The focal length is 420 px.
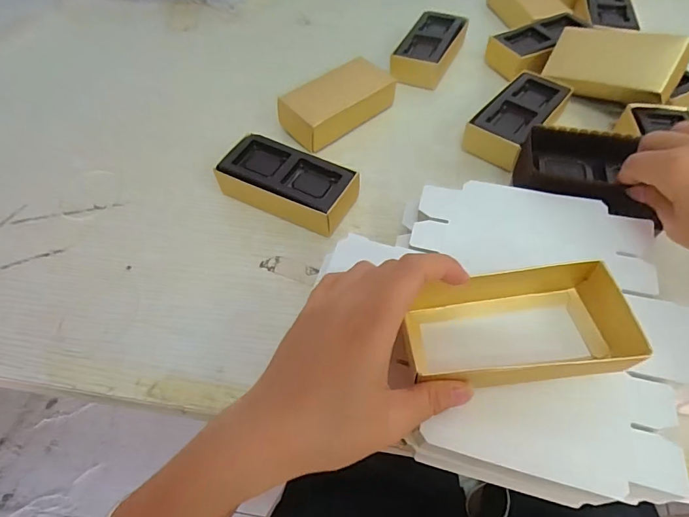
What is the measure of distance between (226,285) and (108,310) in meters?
0.088

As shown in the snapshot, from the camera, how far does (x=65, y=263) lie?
0.342 m

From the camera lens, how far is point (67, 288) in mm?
328

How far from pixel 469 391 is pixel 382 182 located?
224 millimetres

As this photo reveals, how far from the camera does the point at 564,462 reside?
22.1 cm

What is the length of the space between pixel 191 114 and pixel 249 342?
259 mm

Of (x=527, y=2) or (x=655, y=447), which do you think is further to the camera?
(x=527, y=2)

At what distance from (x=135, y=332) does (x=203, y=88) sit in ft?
0.928

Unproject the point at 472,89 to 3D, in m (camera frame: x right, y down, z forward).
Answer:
(0.143, -0.188, 0.469)

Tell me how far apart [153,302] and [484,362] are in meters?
0.241

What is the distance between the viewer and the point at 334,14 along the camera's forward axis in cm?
58.5

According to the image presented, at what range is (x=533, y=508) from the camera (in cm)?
40.7

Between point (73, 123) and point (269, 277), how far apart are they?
0.295m

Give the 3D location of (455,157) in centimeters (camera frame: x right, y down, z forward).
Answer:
(10.8, -9.9, 41.1)

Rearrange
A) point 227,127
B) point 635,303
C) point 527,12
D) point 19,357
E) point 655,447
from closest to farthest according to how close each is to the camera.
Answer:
point 655,447 → point 635,303 → point 19,357 → point 227,127 → point 527,12

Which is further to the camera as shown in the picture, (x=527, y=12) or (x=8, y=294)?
(x=527, y=12)

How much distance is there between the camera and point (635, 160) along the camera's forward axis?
266 mm

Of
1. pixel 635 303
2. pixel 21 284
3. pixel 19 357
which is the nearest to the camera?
pixel 635 303

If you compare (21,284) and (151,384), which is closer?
(151,384)

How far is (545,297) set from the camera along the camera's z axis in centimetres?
26.0

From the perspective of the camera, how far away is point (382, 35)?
558 millimetres

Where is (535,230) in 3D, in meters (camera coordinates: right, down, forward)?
(0.136, -0.020, 0.299)

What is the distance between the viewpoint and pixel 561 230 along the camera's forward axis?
296 mm
